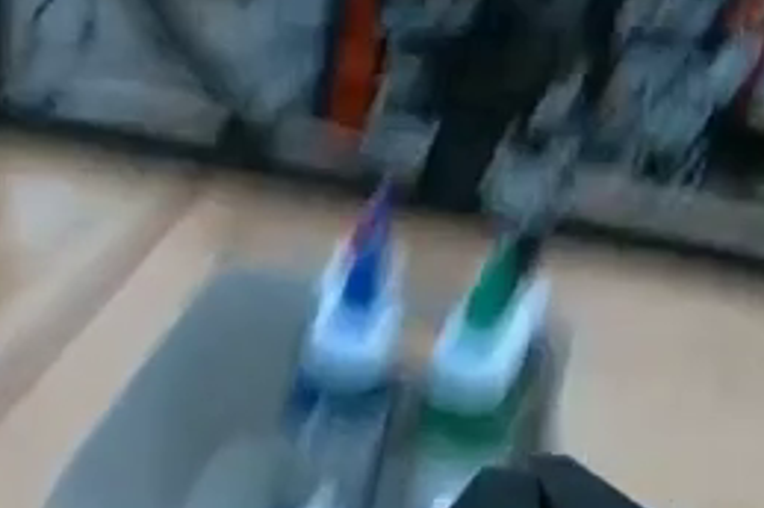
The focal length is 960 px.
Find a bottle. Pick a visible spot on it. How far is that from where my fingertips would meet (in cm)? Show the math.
Where the fingertips would meet: pixel (532, 490), depth ≈ 10.9 cm
Bottle: pixel (470, 400), depth ≈ 30.6 cm
Ahead = object depth - fingertip depth = 30.6 - 10.9 = 19.7 cm
Right of the fingertips ≈ -0.1 cm
Down from the fingertips ≈ 0.5 cm
Total distance = √(ahead² + right² + down²) = √(19.7² + (-0.1)² + 0.5²) = 19.7 cm
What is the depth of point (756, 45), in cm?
218.3
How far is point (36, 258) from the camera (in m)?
0.53
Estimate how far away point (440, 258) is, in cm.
64.0
